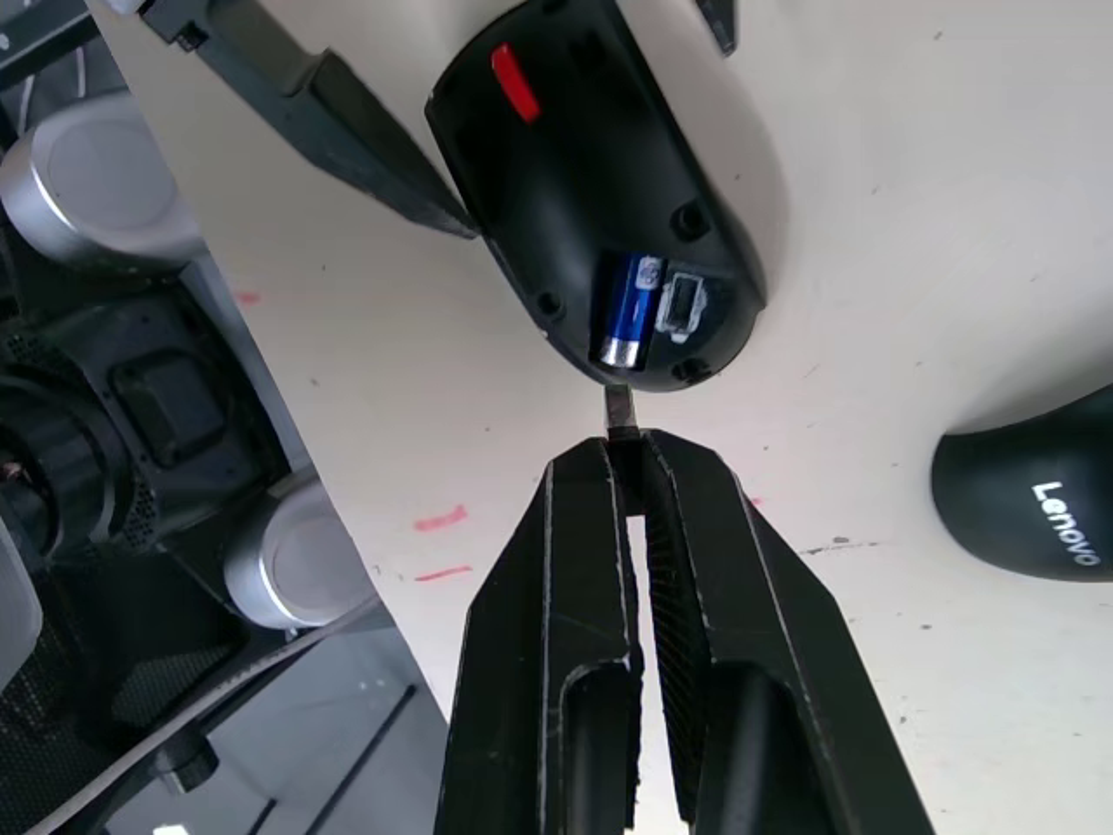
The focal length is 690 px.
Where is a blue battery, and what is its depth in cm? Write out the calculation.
Pixel: (639, 270)
Edge pixels: (619, 368), (643, 254)
Span in the image = √((643 - 619)² + (368 - 254)²) = 116 px
True span ≈ 3.0 cm
Distance = focal length · true span / span in the image = 690 · 3.0 / 116 = 17.8 cm
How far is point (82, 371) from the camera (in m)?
0.337
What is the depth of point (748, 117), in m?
0.173
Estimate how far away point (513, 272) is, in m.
0.182
